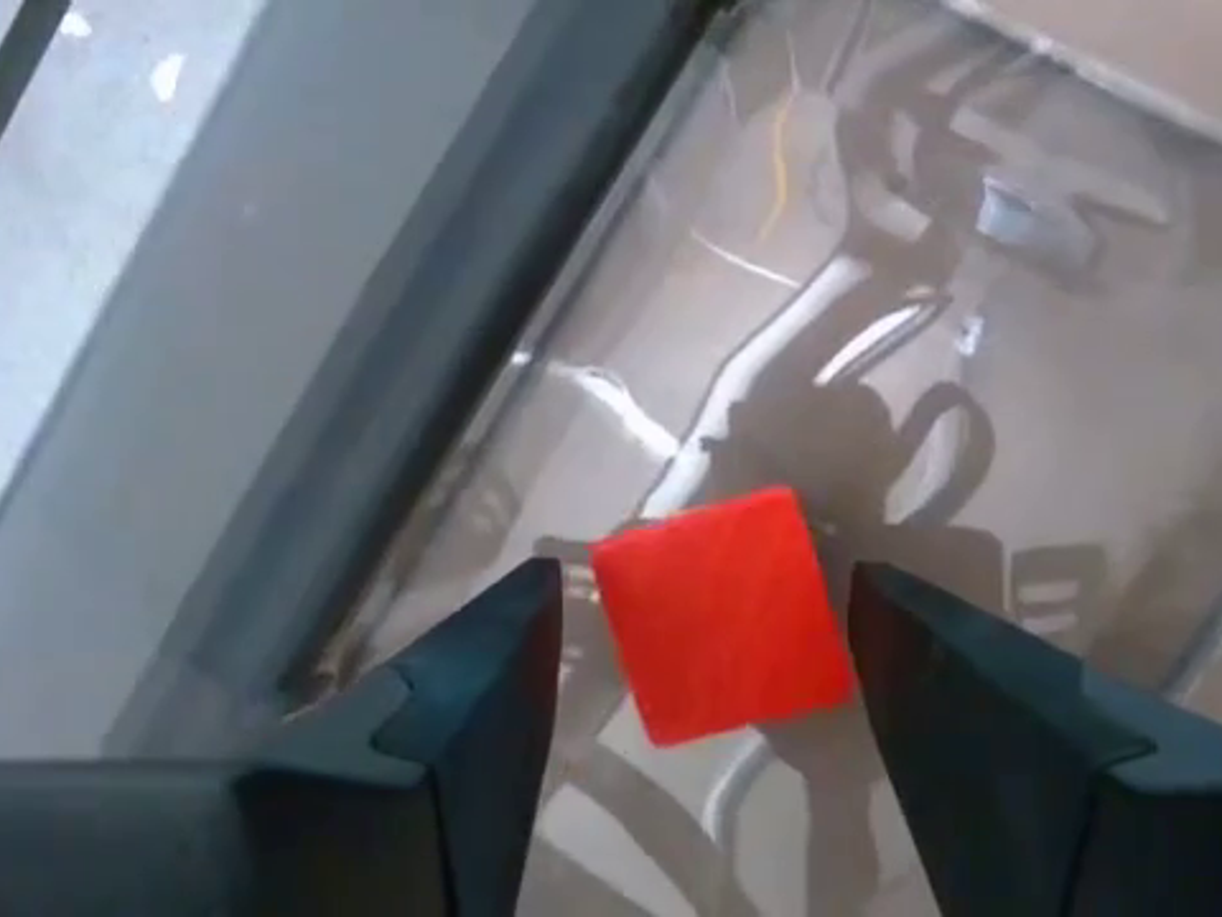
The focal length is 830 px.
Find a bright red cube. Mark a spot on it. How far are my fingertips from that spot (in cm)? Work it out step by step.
Where the fingertips would meet: pixel (706, 611), depth: about 11.0 cm
Bright red cube: pixel (726, 612), depth: about 10.6 cm
Forward = object depth - fingertip depth = 10.6 - 11.0 = -0.4 cm
Right of the fingertips: about 0.2 cm
Down from the fingertips: about 0.0 cm
Straight-line distance = sqrt(forward^2 + right^2 + down^2) = sqrt((-0.4)^2 + 0.2^2 + 0.0^2) = 0.4 cm
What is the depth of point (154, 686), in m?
0.14
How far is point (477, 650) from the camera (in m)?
0.08
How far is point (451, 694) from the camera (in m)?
0.07
